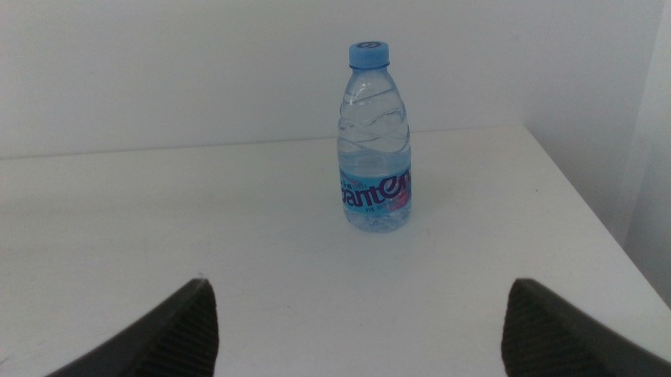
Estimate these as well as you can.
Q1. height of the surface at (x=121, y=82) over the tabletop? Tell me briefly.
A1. It's 9.3 centimeters up.

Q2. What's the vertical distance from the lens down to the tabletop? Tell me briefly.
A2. It's 25.5 centimeters up.

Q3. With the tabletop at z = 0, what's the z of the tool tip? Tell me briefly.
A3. The tips are 17.0 centimeters up.

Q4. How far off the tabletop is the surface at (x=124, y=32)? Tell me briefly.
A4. It's 15.5 centimeters up.

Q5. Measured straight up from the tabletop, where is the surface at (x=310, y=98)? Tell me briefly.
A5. Its height is 5.6 centimeters.

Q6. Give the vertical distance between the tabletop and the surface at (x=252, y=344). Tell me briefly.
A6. It's 0.0 centimeters up.

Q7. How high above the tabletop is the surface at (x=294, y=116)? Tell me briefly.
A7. It's 3.2 centimeters up.

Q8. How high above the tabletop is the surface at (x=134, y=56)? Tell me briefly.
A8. Its height is 12.6 centimeters.

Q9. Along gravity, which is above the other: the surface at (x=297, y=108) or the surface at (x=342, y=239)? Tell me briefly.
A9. The surface at (x=297, y=108) is higher.

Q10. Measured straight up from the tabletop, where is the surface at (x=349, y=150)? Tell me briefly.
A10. It's 8.6 centimeters up.

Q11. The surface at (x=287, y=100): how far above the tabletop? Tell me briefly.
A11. It's 5.4 centimeters up.

